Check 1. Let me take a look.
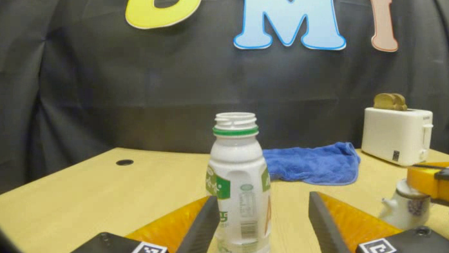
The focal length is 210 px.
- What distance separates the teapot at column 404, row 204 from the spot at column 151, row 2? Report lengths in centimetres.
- 89 centimeters
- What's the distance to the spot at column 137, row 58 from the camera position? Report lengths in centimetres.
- 62 centimeters from the camera.
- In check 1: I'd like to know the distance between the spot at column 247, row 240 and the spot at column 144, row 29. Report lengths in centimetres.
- Roughly 72 centimeters.
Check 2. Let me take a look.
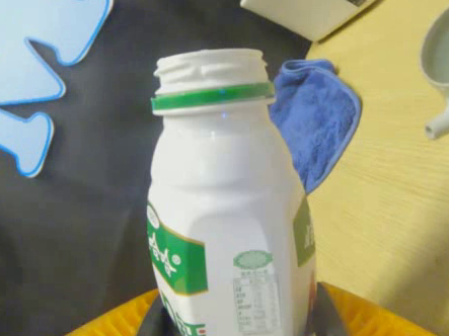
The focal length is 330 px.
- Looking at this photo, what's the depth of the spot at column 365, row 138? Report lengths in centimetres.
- Estimated at 31 centimeters.
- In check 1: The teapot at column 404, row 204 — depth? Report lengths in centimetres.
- It's 17 centimeters away.
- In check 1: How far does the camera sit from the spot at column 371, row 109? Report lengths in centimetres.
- Approximately 50 centimeters.
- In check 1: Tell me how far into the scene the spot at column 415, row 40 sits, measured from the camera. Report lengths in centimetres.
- 46 centimeters from the camera.
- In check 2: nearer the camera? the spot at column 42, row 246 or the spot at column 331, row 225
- The closer one is the spot at column 331, row 225.
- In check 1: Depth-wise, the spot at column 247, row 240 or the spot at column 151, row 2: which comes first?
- Going with the spot at column 247, row 240.
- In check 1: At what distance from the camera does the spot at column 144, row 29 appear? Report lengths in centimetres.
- The depth is 60 centimeters.
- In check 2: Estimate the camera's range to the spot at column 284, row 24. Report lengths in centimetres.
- 47 centimeters, roughly.
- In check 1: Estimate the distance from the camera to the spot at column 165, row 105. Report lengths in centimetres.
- That's 64 centimeters.
